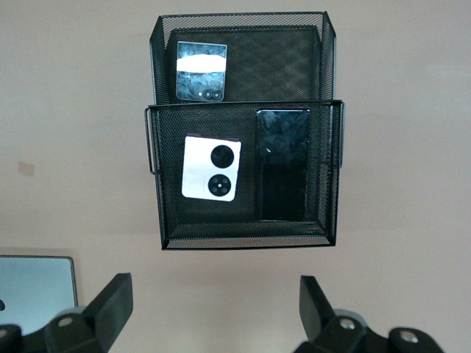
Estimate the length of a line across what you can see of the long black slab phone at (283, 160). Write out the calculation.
Real span ≈ 17.7 cm
Edges: (283, 109), (283, 220)
Span in the image = 220 - 109 = 111 px
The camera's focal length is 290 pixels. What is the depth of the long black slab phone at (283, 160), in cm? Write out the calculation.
Depth = focal length × real span / span in the image = 290 × 17.7 / 111 = 46.2 cm
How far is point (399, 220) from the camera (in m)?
0.552
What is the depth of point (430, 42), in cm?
48.9
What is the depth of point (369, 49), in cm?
49.1
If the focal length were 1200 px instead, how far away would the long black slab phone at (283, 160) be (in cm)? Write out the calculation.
Depth = focal length × real span / span in the image = 1200 × 17.7 / 111 = 191.4 cm
